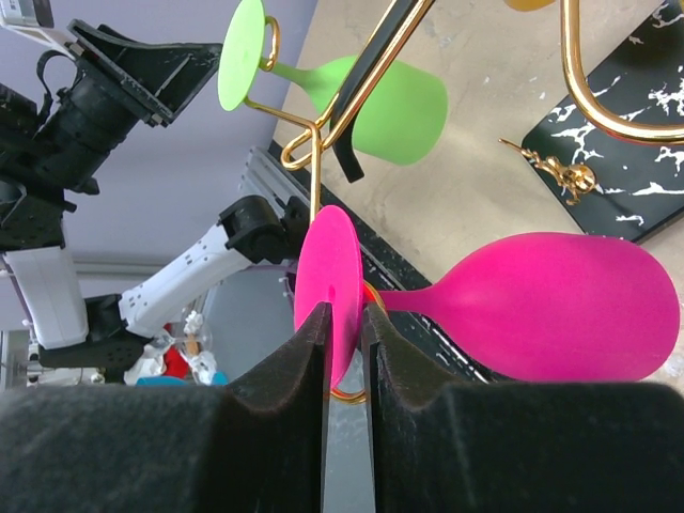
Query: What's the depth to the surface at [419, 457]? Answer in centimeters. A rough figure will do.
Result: Around 5 centimeters
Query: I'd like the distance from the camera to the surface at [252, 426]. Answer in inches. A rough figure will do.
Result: Around 2 inches
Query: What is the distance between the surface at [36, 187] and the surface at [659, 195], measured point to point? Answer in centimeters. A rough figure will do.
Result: Around 54 centimeters
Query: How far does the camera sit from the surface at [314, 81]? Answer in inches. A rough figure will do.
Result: Around 12 inches
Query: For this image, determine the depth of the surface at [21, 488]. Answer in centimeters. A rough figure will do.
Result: Around 3 centimeters
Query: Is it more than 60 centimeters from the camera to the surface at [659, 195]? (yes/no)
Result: No
